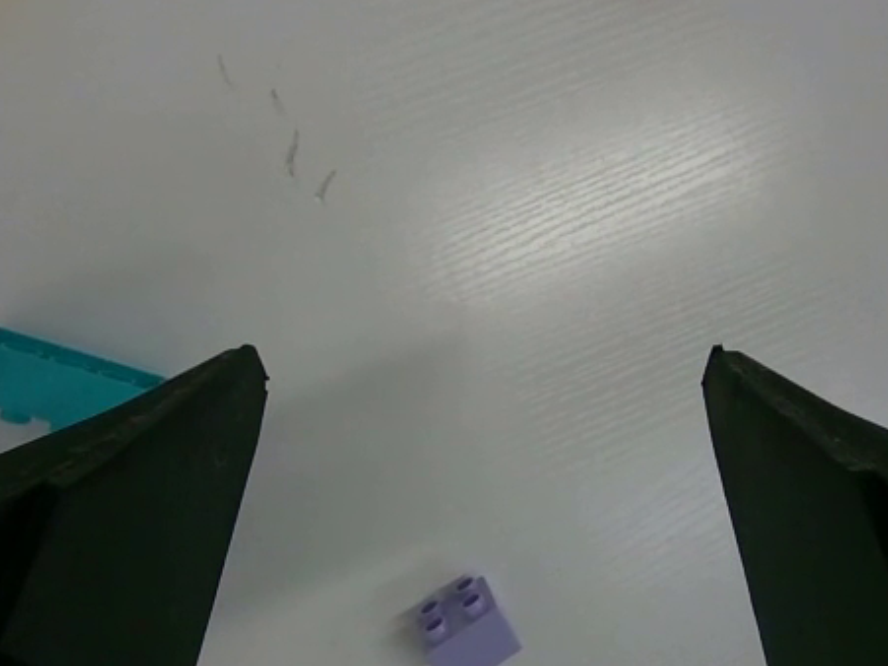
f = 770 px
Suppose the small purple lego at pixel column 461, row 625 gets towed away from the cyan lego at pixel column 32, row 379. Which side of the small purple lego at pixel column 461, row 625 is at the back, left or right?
left

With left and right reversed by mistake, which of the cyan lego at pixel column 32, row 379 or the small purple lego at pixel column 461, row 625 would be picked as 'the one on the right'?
the cyan lego

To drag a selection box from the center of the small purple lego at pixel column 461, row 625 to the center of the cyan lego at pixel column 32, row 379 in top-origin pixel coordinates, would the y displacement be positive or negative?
negative

